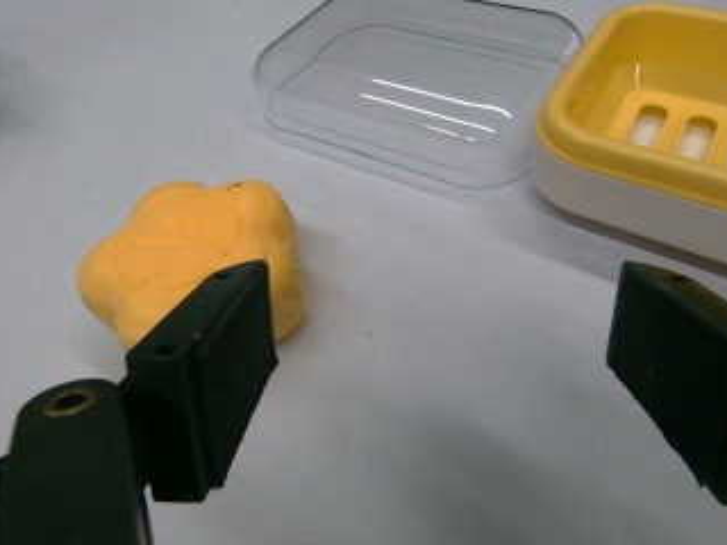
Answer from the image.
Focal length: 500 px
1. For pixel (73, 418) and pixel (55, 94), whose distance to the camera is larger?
Pixel (55, 94)
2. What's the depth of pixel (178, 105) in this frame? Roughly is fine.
10 in
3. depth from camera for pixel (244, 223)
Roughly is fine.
6 in
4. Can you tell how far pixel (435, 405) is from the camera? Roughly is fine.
5 in
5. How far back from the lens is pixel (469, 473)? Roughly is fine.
5 in
